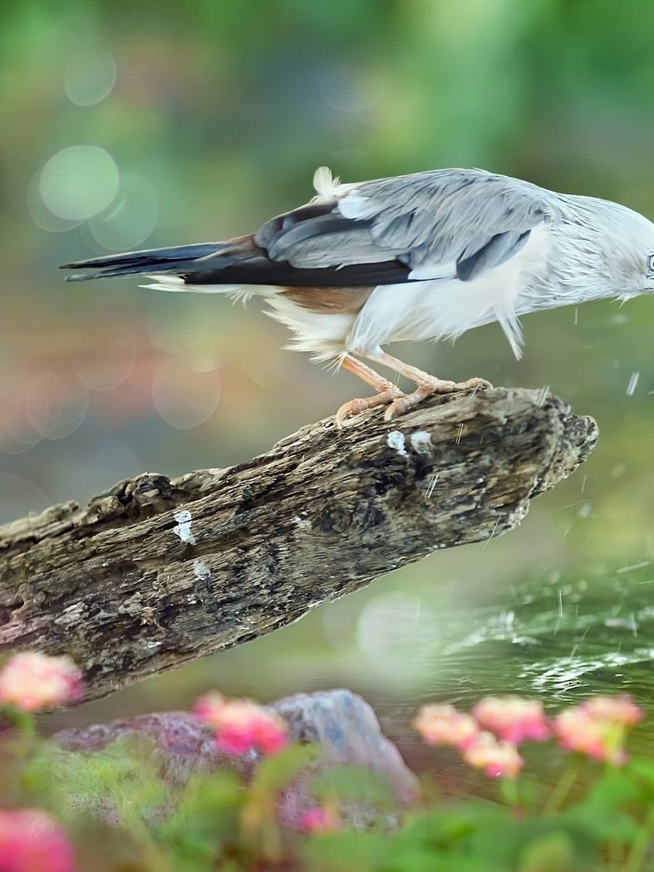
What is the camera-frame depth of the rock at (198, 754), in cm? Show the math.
Opposite edges: (57, 747), (371, 705)
True size parallel to the image plane ~ 8.6 cm
Size in the image = sqrt((371 - 57)**2 + (747 - 705)**2) = 317 px
Focal length ~ 23710 px
Depth = focal length * true size / size in the image = 23710 * 8.6 / 317 = 643.2 cm
